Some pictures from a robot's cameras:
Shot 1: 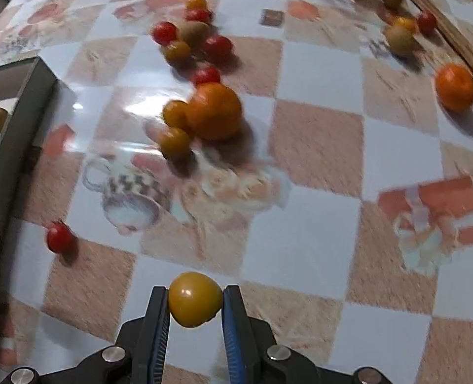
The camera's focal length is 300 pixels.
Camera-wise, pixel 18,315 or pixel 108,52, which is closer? pixel 18,315
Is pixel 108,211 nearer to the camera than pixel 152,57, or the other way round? pixel 108,211
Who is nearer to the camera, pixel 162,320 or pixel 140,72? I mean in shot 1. pixel 162,320
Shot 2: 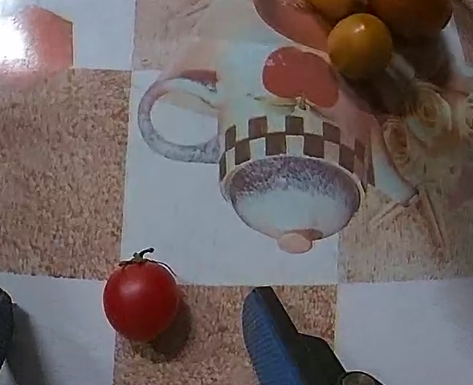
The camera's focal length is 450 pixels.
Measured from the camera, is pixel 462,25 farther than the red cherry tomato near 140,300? yes
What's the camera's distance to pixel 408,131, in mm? roughly 150 mm
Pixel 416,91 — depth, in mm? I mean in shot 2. roughly 154 mm
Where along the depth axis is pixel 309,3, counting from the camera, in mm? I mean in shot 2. roughly 150 mm
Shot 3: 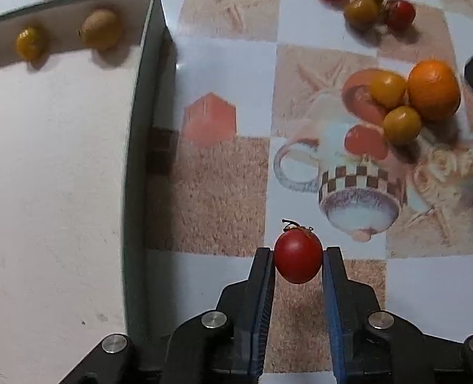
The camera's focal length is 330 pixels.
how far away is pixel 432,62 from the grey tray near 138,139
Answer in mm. roughly 165 mm
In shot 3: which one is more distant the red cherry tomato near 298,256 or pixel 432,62 pixel 432,62
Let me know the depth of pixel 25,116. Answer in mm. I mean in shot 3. roughly 178 mm
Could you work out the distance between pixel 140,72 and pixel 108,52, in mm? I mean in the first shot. roughly 52 mm
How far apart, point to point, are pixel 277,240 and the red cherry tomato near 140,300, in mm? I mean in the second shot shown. roughly 46 mm
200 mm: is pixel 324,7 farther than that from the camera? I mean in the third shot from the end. yes
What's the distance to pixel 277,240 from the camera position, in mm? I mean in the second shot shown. roughly 133 mm
